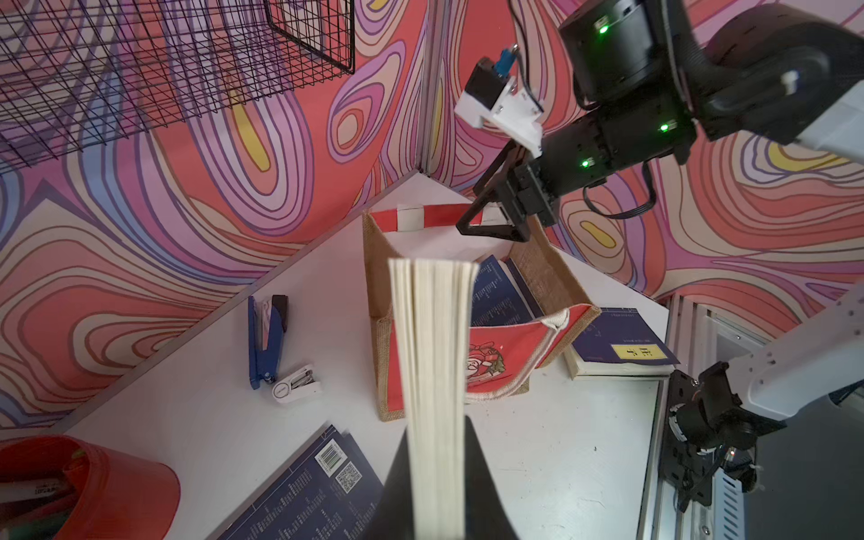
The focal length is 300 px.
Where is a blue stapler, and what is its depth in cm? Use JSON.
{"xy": [271, 327], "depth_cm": 50.7}
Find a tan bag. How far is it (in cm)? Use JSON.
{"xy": [535, 342], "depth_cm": 36.1}
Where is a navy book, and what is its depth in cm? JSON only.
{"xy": [319, 503], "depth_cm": 37.3}
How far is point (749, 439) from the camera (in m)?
0.407
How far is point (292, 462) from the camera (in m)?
0.415
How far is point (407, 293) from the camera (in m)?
0.064
